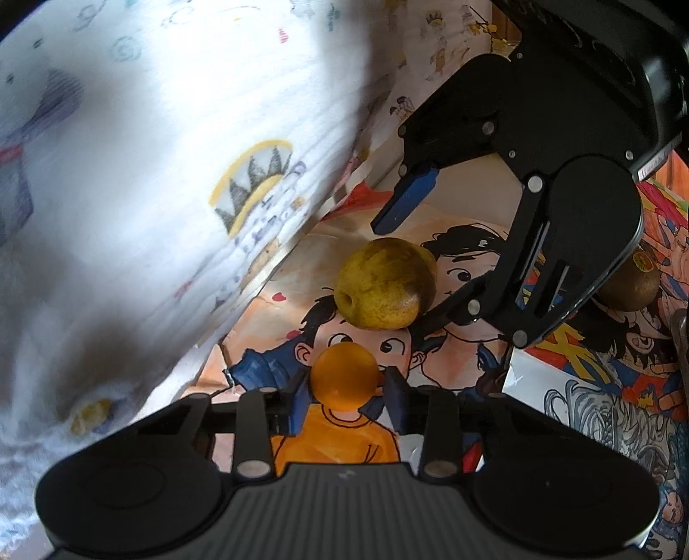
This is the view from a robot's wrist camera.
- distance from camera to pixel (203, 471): 5.4 cm.
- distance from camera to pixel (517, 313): 12.4 cm.
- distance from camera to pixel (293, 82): 7.7 cm.
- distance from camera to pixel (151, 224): 5.5 cm.
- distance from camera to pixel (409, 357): 18.1 cm.
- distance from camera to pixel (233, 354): 17.7 cm.
